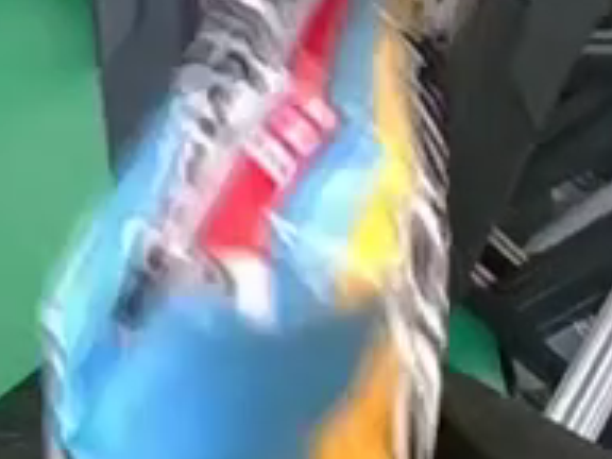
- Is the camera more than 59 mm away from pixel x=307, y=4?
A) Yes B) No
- A
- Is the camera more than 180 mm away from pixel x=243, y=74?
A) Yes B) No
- B
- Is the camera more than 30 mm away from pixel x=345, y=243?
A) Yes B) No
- A
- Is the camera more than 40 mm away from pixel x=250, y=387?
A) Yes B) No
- A
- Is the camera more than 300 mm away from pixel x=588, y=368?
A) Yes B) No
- A
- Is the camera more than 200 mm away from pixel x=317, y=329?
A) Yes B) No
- B
